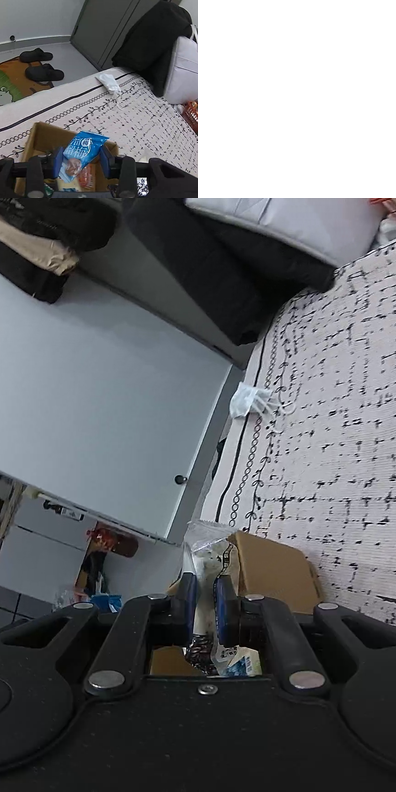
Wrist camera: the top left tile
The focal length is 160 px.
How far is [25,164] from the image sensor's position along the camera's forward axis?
85mm

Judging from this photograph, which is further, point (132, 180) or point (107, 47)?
point (107, 47)

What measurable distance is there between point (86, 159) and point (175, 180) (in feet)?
0.30

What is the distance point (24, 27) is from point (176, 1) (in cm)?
115.1

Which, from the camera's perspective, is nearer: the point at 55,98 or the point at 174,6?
the point at 55,98

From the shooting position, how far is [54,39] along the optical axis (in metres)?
1.39

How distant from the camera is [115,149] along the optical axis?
0.881ft

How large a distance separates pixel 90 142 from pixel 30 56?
1.11 m

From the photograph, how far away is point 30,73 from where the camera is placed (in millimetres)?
974

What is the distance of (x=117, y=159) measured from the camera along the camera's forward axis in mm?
104

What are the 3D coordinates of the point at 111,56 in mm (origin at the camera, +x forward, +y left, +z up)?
(1289, -107, 357)

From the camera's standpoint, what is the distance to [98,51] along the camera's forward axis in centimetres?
136.7

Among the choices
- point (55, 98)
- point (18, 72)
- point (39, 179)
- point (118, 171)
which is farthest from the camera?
point (18, 72)

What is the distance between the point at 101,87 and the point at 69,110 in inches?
5.92

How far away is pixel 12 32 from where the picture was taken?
1035 mm

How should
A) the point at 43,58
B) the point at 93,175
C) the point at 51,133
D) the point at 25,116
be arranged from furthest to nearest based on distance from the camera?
1. the point at 43,58
2. the point at 25,116
3. the point at 93,175
4. the point at 51,133

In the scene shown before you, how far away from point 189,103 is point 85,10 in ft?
4.05

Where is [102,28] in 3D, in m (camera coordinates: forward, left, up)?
(1.263, -0.041, 0.619)

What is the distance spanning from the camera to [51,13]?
1161 mm

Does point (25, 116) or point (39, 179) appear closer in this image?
point (39, 179)

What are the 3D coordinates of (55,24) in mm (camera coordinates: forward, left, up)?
(1280, 379, 691)

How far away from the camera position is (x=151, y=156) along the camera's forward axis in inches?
15.64

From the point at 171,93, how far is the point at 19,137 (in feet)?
1.85
